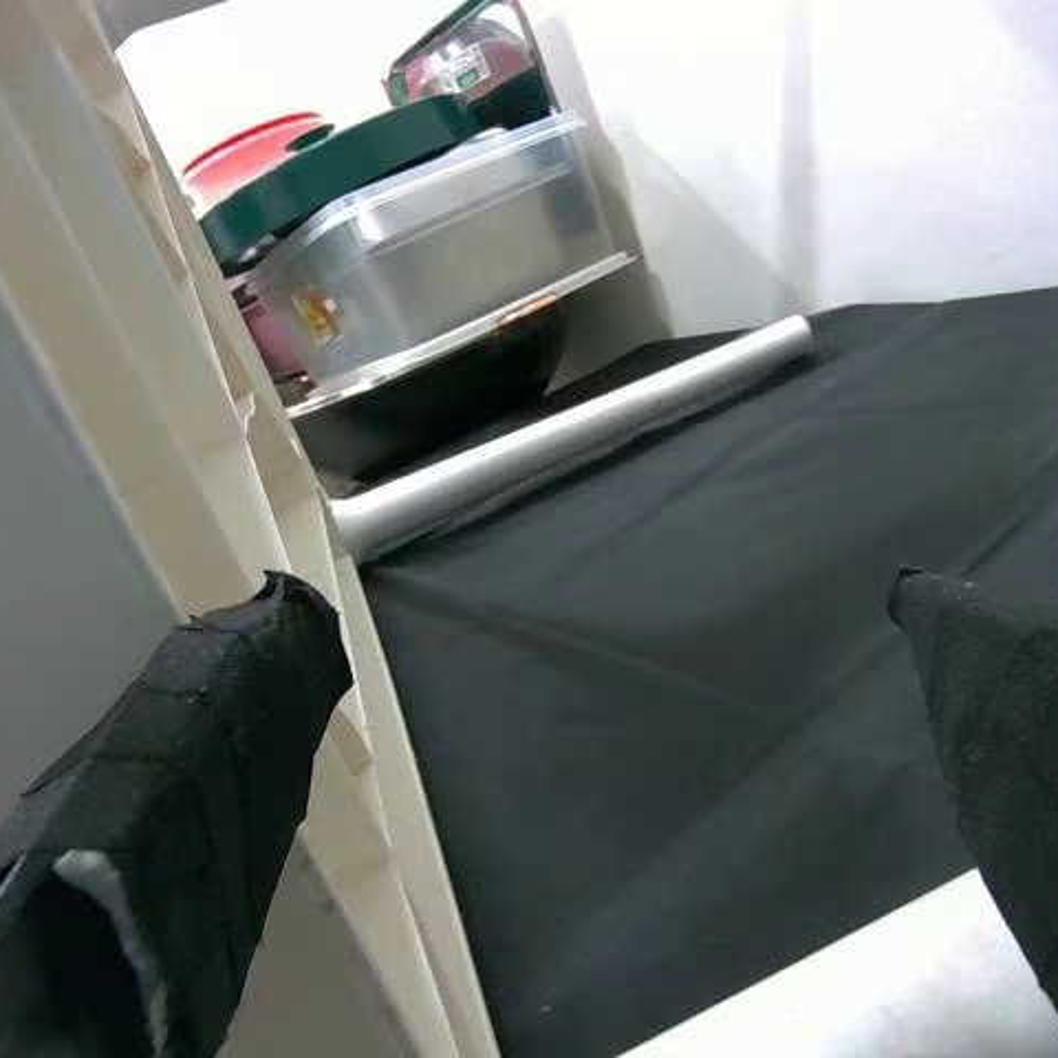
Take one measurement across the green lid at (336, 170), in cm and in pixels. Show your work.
Real size ≈ 5.2 cm
Opposite edges: (318, 136), (348, 193)
Apparent size = √((348 - 318)² + (193 - 136)²) = 64 px
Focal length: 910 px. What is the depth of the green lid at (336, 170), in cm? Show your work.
Depth = focal length · real size / apparent size = 910 · 5.2 / 64 = 73.9 cm
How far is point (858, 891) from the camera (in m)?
0.197
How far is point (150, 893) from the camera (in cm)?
6.2
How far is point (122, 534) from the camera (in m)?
0.086
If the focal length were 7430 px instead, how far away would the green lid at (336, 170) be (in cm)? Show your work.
Depth = focal length · real size / apparent size = 7430 · 5.2 / 64 = 603.7 cm
